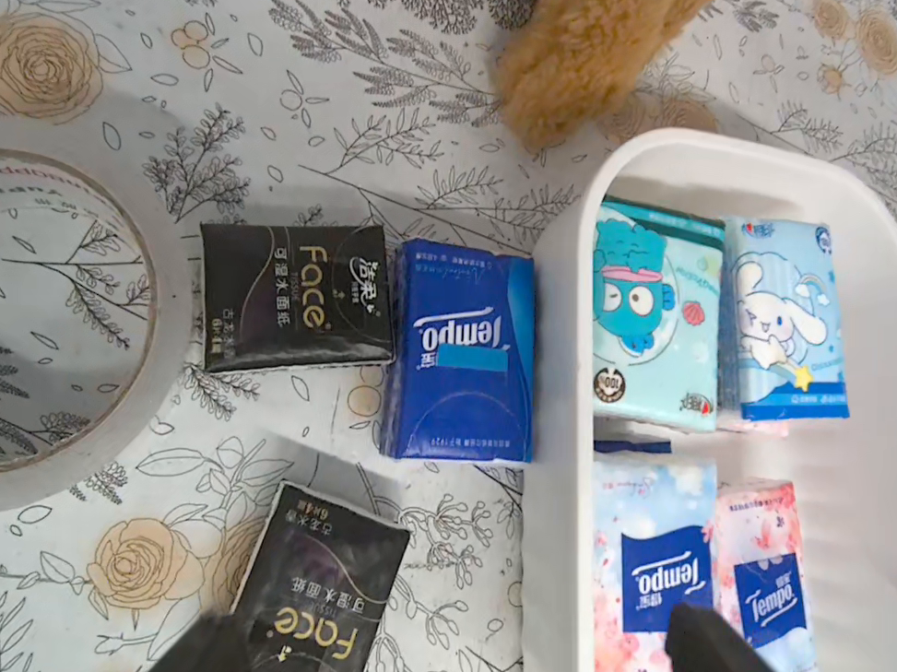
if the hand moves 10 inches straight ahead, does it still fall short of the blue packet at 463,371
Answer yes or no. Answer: no
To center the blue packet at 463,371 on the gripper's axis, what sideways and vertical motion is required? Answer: 0.2 inches to the right / 1.5 inches down
